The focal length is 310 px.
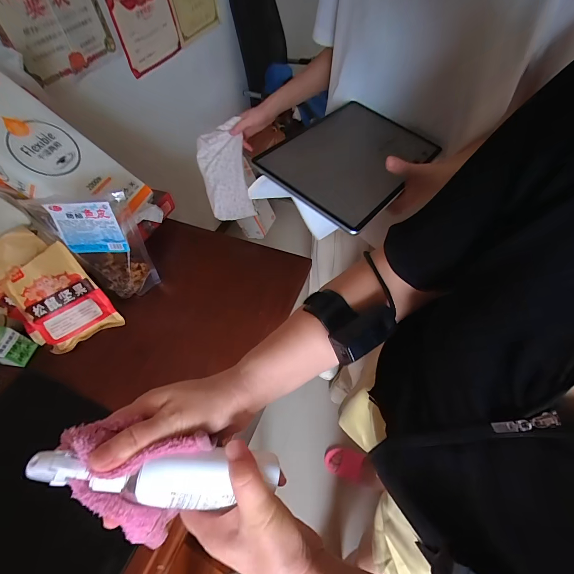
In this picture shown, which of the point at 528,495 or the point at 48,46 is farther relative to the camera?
the point at 48,46

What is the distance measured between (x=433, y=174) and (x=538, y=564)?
15.33 inches

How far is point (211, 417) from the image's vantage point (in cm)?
24.7

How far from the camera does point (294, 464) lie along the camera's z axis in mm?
1236

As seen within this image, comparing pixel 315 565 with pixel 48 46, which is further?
pixel 48 46

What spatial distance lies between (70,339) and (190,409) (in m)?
0.48

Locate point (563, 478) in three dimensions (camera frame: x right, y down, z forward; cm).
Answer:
(15.5, 10.8, 17.2)

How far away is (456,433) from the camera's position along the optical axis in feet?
0.75

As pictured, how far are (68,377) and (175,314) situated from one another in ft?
0.73

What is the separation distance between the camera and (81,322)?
0.59 meters

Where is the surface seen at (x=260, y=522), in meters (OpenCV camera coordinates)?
(-0.019, 0.170, 0.221)

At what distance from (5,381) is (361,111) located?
31.35 inches

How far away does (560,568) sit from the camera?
0.17 meters

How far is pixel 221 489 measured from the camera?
0.24 m

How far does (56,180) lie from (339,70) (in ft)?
1.83

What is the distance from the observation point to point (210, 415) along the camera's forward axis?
0.812 ft

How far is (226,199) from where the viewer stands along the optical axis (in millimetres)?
688

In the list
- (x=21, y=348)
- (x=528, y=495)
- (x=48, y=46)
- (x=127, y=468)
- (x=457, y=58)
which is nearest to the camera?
(x=528, y=495)

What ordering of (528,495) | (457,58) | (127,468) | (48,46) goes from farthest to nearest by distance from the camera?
(48,46)
(457,58)
(127,468)
(528,495)

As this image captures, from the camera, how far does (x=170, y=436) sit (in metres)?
0.23

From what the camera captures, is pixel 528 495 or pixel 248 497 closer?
pixel 528 495

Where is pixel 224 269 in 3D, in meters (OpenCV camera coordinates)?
(-0.148, -0.041, 0.731)
